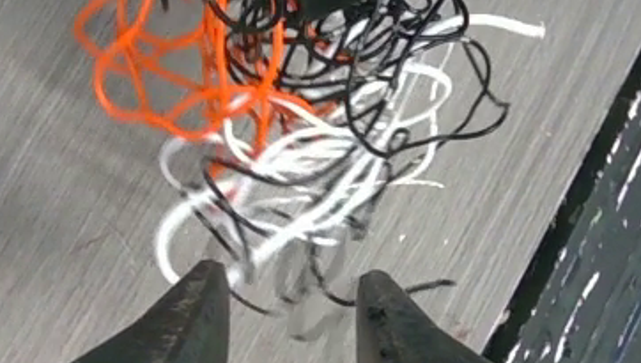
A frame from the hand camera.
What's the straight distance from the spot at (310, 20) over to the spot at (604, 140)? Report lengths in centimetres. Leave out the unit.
27
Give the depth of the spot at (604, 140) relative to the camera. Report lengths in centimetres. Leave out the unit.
39
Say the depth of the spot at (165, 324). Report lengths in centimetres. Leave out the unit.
11
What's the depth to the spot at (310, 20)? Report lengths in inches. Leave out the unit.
7
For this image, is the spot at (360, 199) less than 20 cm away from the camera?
no
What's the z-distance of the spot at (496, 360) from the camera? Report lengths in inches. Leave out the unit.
15
